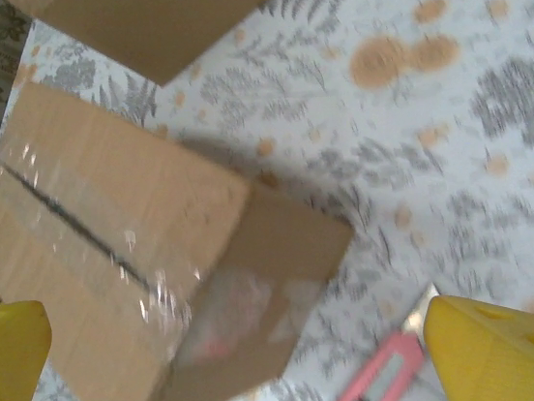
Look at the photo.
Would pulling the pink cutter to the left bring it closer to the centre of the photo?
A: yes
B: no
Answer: A
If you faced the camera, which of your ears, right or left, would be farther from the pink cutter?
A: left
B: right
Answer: B
